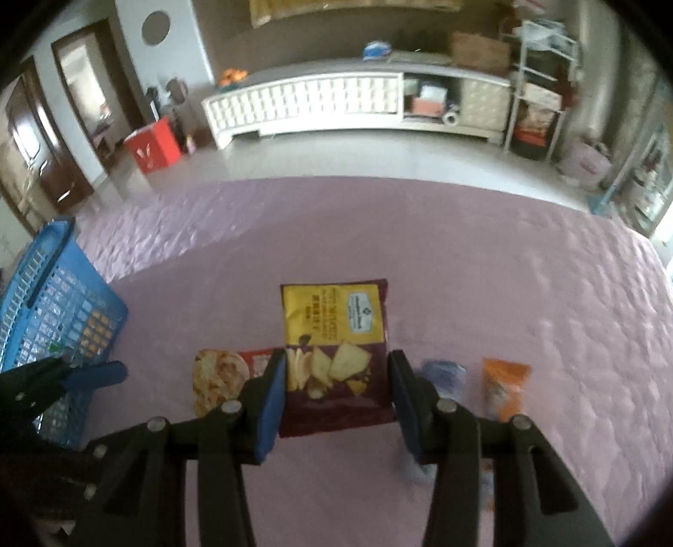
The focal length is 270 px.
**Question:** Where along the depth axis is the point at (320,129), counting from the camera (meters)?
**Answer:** Somewhere near 1.322 meters.

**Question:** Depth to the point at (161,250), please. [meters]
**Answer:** Around 0.273 meters.

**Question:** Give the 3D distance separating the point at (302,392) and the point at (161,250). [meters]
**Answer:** Somewhere around 0.279 meters.

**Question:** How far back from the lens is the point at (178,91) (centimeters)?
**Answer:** Its depth is about 131.8 centimeters.

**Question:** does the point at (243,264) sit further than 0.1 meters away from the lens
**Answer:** yes

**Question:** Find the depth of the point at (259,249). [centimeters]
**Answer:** Estimated at 24.7 centimeters.

